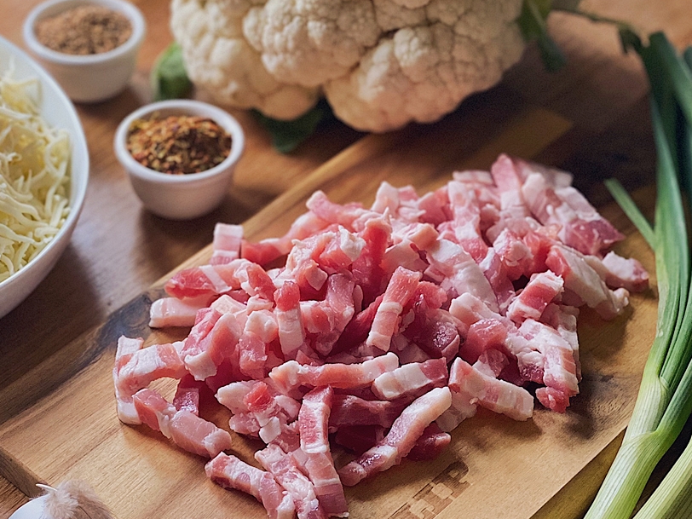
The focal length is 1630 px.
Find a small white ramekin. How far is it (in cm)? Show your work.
Position in the image: (181, 185)
Edge pixels: (157, 213), (210, 104)
Apparent size = sqrt((210 - 157)^2 + (213 - 104)^2) = 121 px
Real size ≈ 5.0 cm
Distance = focal length * real size / apparent size = 1630 * 5.0 / 121 = 67.4 cm
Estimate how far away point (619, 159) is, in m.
0.692
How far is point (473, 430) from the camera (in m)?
0.573
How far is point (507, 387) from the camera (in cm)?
57.1
